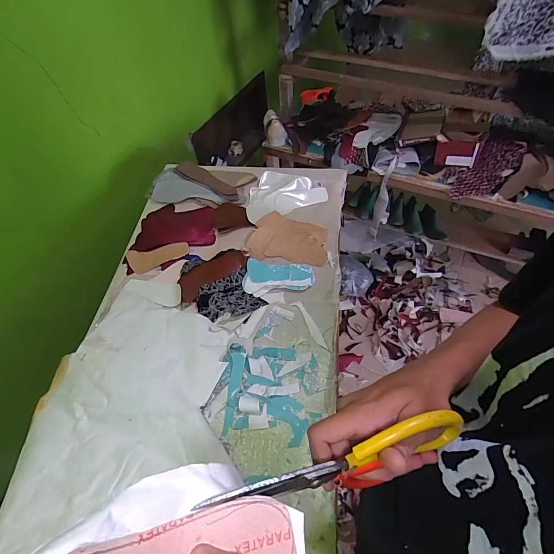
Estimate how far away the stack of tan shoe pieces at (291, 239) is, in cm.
96.9
